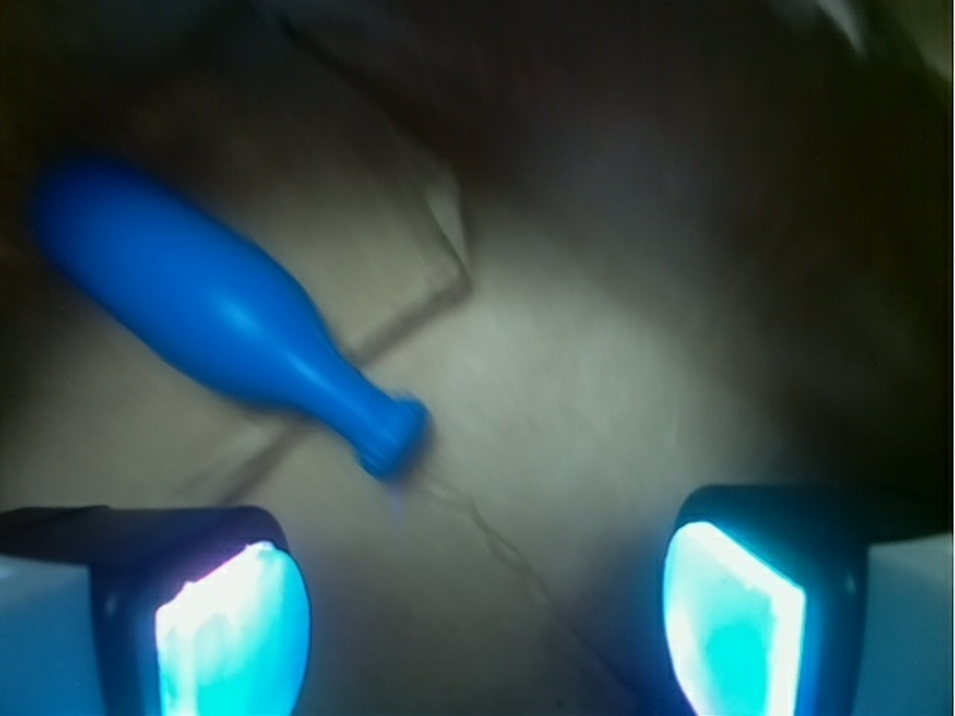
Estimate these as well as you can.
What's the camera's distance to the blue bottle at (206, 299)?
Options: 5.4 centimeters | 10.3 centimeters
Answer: 10.3 centimeters
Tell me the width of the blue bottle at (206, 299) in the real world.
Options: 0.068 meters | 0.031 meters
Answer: 0.031 meters
